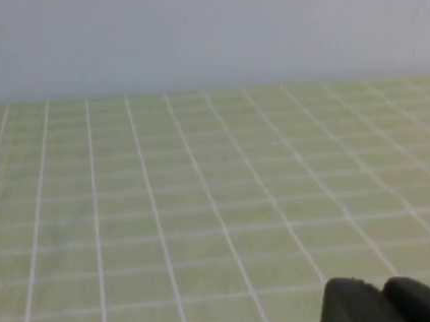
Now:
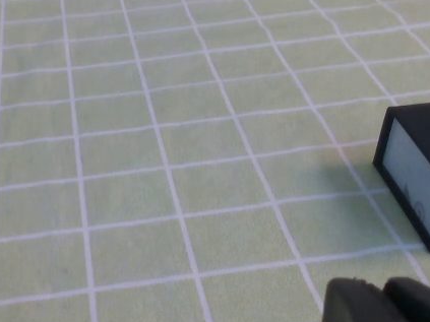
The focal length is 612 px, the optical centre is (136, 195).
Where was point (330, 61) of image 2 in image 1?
[342, 242]
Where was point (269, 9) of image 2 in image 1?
[282, 192]
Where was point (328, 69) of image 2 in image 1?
[340, 250]
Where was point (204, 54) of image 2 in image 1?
[224, 233]
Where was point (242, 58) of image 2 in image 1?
[259, 237]
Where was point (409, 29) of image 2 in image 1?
[414, 213]
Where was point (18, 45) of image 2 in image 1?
[53, 221]
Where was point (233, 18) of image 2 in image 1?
[249, 199]
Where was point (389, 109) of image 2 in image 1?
hidden
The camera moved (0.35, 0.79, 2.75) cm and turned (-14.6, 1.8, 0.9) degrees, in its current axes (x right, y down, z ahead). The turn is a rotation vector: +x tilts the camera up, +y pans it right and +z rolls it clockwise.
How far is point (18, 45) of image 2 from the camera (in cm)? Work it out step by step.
Match in image 1: (53, 221)
Lens distortion: small
Corrected for the turn = (53, 221) rotated by (14.6, -1.8, -0.9) degrees = (30, 64)
Parallax in y = 64 - 45 = 19 px
Pixels from centre = 64 - 195 = -131 px
Depth = (focal length · move down - pixels from centre · move ahead) / parallax = (612 · 0.79 - (-131) · 2.75) / 19 = (483.48 - (-360.25)) / 19 = 843.73 / 19 = 44.4 cm
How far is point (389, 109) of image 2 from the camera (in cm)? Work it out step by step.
Match in image 1: hidden, so can't triangulate
Estimated depth ≈ 29.4 cm
